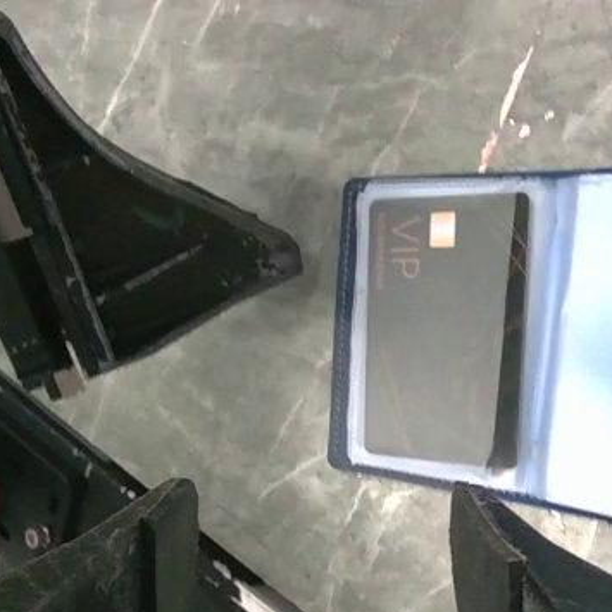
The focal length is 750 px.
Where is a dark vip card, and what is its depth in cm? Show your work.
Position in the image: (452, 240)
Opposite edges: (444, 461), (449, 198)
Size in pixels = √((449 − 444)² + (461 − 198)²) = 263 px
Actual size ≈ 8.8 cm
Distance = focal length × actual size ÷ size in pixels = 750 × 8.8 ÷ 263 = 25.1 cm
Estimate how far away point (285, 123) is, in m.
0.282
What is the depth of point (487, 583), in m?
0.113
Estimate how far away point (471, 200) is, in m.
0.242
